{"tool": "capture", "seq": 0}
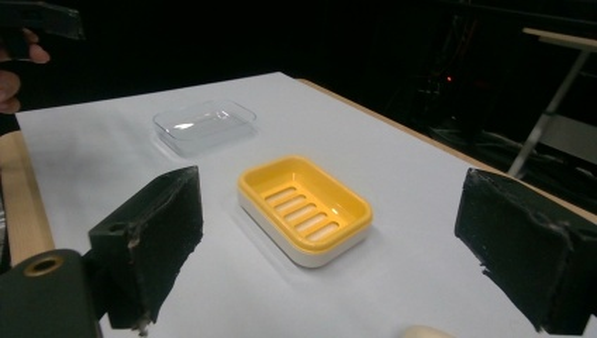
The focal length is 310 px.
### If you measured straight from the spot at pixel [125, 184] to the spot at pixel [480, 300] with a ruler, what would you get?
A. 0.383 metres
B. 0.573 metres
A.

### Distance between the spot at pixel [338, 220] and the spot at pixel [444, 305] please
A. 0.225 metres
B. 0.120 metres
B.

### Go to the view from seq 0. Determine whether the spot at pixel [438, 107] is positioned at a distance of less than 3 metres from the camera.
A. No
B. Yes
B.

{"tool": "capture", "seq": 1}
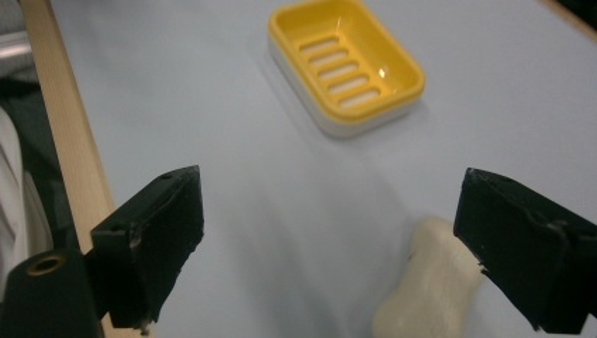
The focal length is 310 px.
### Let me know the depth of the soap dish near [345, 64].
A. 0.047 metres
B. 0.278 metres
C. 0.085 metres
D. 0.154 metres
B.

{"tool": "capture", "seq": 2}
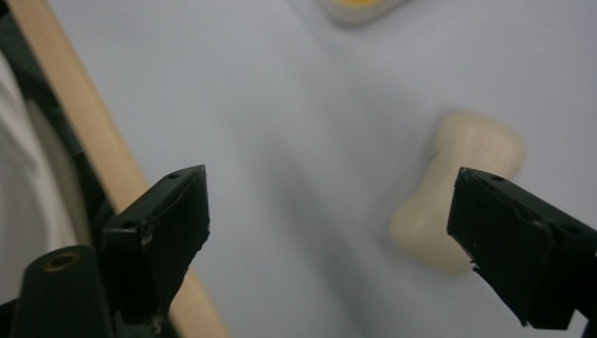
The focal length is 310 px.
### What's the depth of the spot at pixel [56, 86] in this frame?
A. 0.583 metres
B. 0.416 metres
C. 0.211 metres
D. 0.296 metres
C.

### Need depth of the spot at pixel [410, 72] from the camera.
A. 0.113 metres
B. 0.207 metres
B.

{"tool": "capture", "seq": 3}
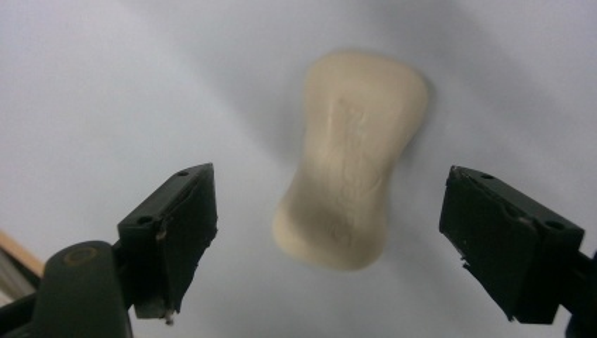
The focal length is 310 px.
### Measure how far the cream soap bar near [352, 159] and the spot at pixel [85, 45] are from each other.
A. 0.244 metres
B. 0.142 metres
B.

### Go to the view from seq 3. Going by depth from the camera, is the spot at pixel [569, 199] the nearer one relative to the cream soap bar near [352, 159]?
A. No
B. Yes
A.

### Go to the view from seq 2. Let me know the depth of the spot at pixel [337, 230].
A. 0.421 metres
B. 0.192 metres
B.

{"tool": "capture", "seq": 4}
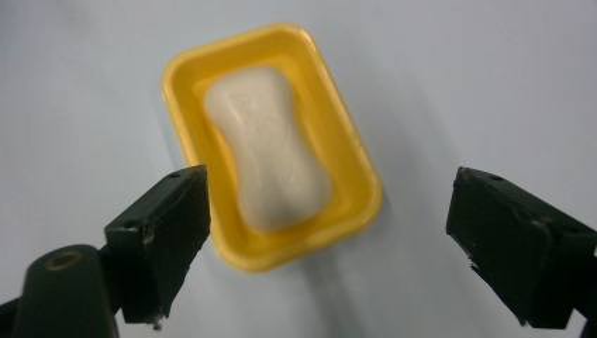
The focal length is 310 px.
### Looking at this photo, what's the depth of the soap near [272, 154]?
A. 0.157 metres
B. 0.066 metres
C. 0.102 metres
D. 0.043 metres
A.

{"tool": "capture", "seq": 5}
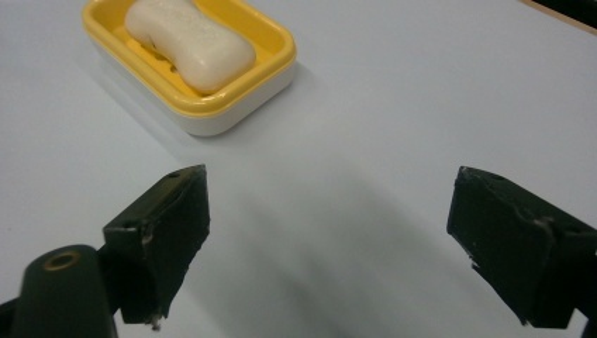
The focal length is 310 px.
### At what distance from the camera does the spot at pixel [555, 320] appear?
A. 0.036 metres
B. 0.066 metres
B.

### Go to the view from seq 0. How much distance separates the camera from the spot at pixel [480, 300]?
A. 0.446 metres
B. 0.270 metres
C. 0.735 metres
B.

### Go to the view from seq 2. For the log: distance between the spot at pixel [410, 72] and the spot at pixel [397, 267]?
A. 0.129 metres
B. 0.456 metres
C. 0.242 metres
A.

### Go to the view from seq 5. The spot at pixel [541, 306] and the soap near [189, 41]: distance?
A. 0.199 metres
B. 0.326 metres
A.

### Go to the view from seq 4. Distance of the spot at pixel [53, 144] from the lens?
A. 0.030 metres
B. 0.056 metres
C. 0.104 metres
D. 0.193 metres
D.

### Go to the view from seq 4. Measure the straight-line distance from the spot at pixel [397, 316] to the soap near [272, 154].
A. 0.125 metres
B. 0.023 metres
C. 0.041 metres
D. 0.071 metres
A.

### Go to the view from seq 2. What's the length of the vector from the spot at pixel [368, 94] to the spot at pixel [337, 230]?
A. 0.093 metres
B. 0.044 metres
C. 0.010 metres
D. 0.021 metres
A.

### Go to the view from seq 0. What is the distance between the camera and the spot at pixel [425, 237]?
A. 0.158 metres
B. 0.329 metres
B.

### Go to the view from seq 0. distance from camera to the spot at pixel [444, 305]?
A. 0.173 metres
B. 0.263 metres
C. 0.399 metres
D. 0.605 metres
B.

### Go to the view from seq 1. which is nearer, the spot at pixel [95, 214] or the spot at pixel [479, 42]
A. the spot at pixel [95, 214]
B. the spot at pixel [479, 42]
A.

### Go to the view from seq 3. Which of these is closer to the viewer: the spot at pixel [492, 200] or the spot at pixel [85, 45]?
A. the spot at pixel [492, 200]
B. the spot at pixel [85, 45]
A.

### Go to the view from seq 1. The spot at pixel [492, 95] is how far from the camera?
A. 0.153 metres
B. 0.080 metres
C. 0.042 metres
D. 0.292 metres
D.

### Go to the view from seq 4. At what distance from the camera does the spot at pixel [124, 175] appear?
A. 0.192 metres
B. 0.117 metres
A.

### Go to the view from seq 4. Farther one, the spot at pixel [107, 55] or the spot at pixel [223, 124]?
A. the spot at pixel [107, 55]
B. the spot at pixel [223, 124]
A.

